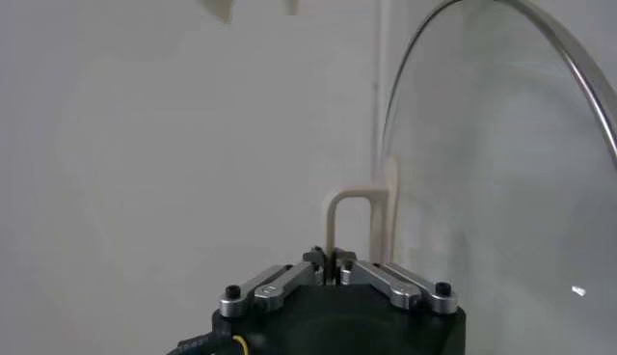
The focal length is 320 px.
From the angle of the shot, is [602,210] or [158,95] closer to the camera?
[602,210]

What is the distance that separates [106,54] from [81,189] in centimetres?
23.6

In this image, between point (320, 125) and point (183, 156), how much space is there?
242 millimetres

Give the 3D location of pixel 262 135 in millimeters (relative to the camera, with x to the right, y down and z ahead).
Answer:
(-84, -77, 545)

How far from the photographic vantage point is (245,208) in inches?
22.30

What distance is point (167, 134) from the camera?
539 millimetres

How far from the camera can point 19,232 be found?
0.560 meters

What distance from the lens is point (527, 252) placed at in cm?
15.6

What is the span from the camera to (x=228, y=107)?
0.535 metres

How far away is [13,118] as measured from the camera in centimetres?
53.3

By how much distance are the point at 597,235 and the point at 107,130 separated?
24.63 inches

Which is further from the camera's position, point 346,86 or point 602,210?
point 346,86

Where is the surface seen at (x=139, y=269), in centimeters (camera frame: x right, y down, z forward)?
(-31.7, 16.4, 57.9)

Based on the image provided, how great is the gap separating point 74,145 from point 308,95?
0.412m

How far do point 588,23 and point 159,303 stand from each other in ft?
2.237

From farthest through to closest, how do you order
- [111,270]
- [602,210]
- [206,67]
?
1. [111,270]
2. [206,67]
3. [602,210]

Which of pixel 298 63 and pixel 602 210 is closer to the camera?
pixel 602 210

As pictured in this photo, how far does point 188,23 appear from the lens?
0.510 meters

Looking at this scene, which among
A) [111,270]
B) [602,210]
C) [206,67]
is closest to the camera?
[602,210]

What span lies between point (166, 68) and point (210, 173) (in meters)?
0.186

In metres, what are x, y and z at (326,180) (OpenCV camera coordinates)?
(0.026, 0.001, 0.558)

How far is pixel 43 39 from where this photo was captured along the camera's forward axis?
0.514 metres

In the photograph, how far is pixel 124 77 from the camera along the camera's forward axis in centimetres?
52.1
